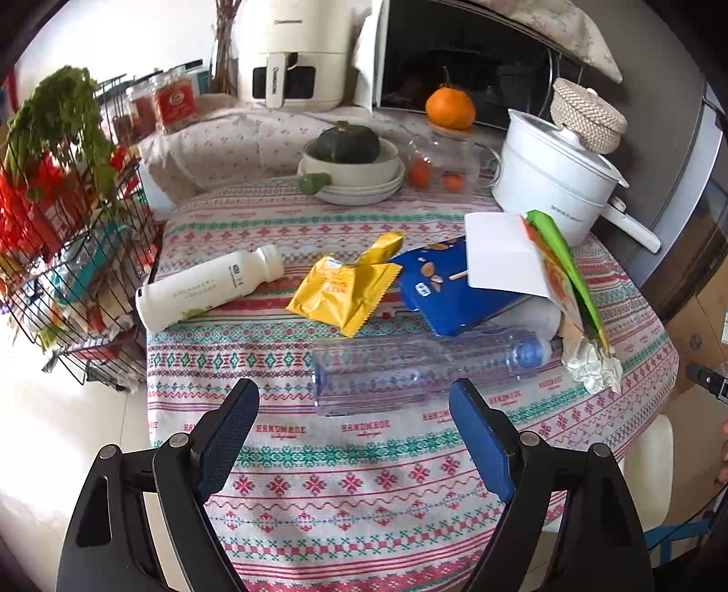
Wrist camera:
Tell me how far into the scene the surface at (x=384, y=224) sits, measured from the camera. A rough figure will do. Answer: About 39cm from the camera.
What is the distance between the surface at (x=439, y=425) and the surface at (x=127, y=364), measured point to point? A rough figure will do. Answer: My estimate is 56cm.
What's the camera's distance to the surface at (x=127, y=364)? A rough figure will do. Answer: It's 41cm away.
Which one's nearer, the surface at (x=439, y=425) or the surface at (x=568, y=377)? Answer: Looks like the surface at (x=439, y=425).
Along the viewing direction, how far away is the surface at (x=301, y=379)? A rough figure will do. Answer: Estimated at 24cm.
